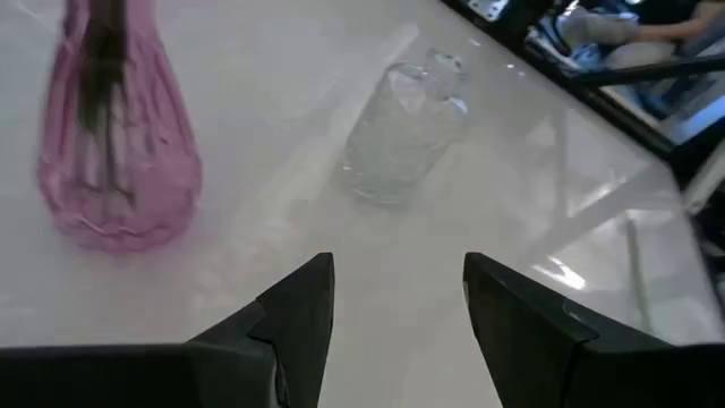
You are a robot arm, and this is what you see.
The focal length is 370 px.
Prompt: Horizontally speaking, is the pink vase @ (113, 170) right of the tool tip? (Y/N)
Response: N

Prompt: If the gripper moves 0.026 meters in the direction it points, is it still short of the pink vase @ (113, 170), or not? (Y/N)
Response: Y

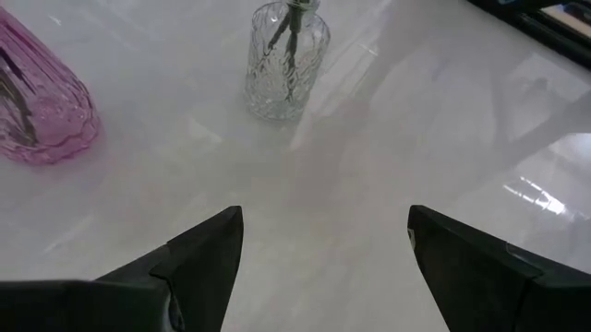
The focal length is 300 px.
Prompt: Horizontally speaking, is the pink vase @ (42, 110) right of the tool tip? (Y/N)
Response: N

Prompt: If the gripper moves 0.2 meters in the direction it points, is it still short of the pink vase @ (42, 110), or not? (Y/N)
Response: N

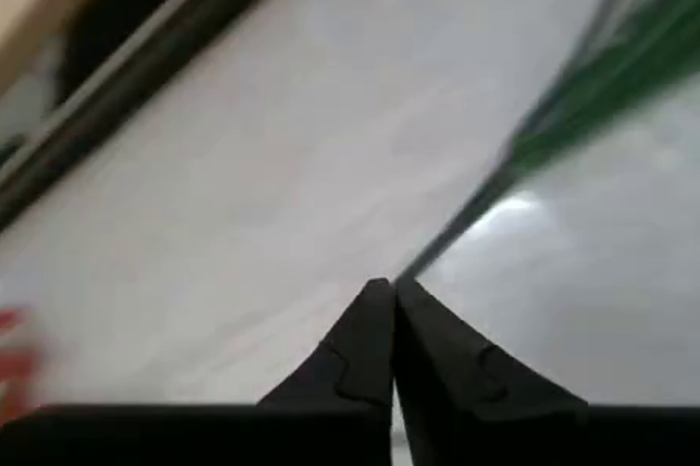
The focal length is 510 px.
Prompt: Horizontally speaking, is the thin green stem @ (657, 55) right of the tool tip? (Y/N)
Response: Y

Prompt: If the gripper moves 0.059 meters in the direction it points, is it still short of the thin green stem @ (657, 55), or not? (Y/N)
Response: Y

